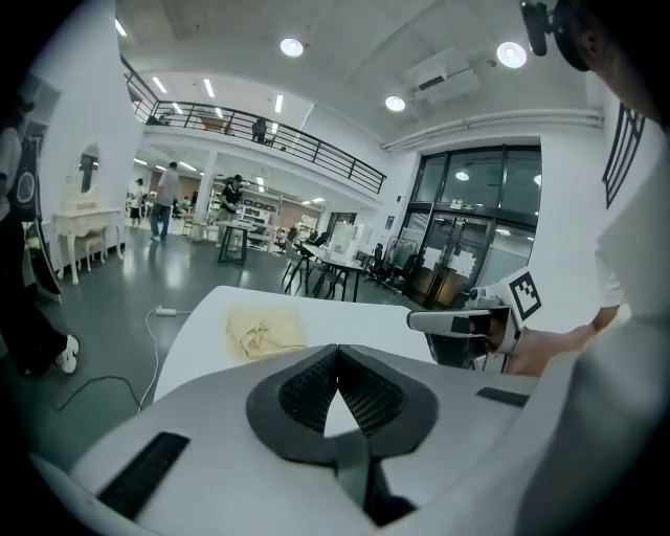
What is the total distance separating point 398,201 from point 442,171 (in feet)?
5.51

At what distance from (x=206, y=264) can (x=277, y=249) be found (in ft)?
10.04

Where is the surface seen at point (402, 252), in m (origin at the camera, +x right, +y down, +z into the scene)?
(1.918, -0.429, 4.373)

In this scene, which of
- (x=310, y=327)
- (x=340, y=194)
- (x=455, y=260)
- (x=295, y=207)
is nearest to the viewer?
(x=310, y=327)

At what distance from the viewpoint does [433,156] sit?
13.162 feet

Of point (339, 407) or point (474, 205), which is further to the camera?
point (474, 205)

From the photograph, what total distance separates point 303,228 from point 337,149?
4.00 meters

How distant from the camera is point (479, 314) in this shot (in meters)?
0.15

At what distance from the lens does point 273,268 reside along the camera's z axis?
3.30m

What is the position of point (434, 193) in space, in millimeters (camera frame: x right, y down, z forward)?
(2939, -2223, 4020)

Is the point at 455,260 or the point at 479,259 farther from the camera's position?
the point at 455,260

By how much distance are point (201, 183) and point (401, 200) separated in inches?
227.02

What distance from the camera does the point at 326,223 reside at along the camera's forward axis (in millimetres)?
7824

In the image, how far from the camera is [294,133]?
391.2 centimetres

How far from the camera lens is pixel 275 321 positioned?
18.70 inches

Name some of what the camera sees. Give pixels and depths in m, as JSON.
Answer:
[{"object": "pants", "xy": [261, 331], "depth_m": 0.393}]

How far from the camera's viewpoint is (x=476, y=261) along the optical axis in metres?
2.80

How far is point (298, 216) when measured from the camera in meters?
7.28
